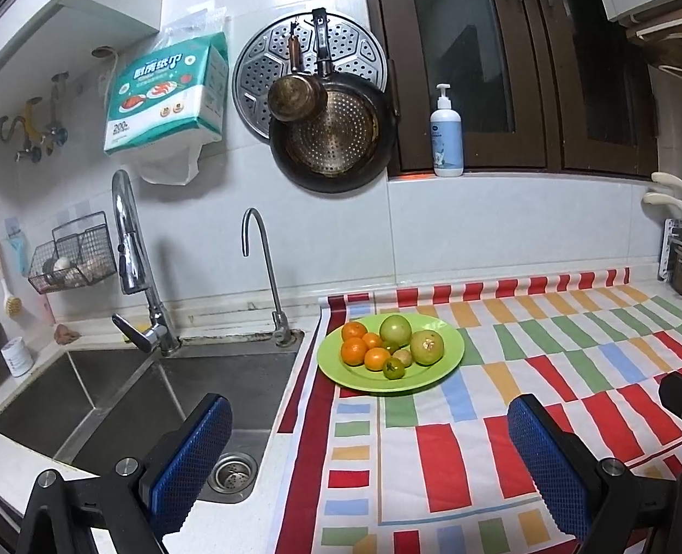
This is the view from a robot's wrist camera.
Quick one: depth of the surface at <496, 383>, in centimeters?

38.8 centimeters

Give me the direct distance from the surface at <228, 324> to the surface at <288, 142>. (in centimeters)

39.9 centimeters

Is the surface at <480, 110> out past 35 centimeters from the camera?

Yes

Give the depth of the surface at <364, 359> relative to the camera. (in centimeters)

46.0 centimeters

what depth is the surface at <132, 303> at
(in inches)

29.1 inches

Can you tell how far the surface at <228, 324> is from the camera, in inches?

27.5 inches

